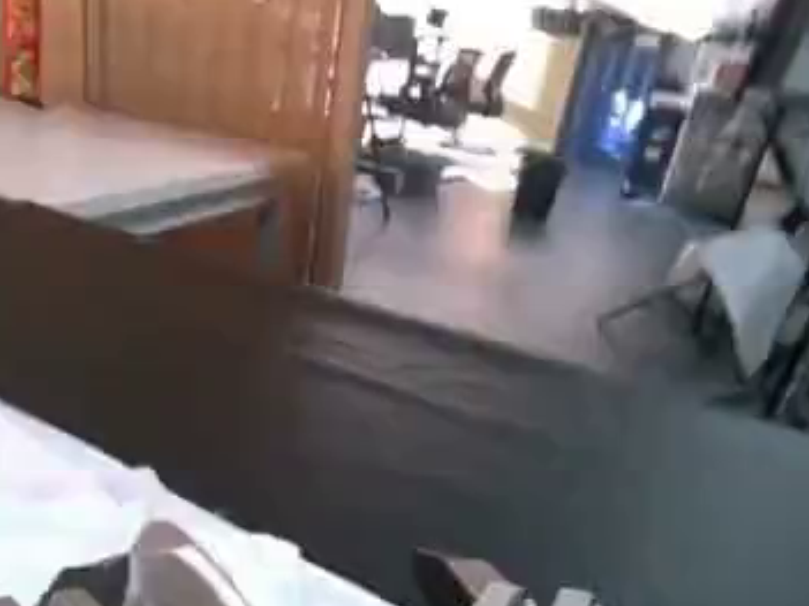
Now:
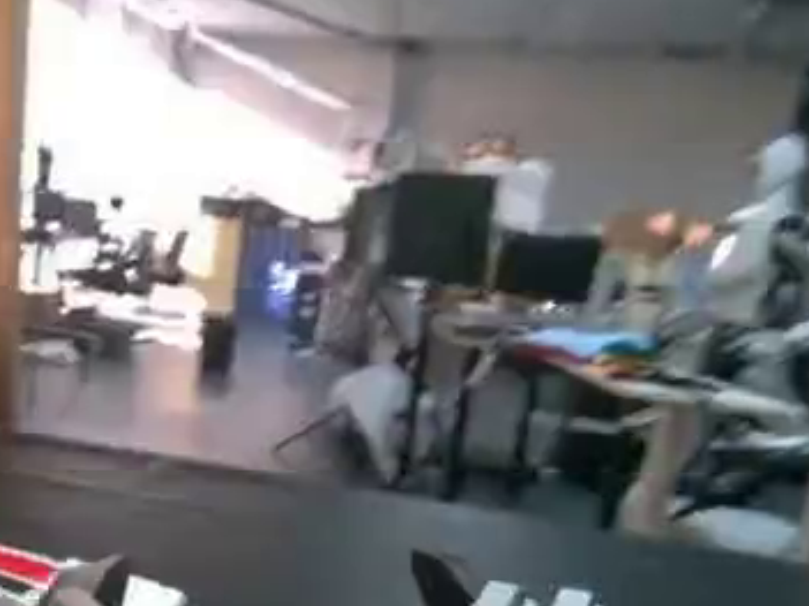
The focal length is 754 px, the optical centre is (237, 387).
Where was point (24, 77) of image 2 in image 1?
out of view
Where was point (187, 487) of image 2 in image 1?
[640, 432]
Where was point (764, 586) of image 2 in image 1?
out of view
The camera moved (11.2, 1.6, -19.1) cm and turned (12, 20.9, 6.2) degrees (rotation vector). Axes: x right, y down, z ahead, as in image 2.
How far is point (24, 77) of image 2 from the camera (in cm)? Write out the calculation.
Same point in image 1: out of view, so can't triangulate
Depth: about 110.6 cm
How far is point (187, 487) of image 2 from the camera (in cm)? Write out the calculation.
Same point in image 1: (640, 432)
Lens distortion: small
Corrected for the turn = (640, 432) rotated by (-12, -20.9, -6.2) degrees = (349, 555)
Disparity in x = 349 - 187 = 162 px
Pixels from centre = 349 - 237 = 112 px
Depth = (focal length * move right - pixels from centre * move ahead) / disparity = (754 * 11.2 - 112 * (-19.1)) / 162 = (8444.8 - (-2139.2)) / 162 = 10584 / 162 = 65.3 cm
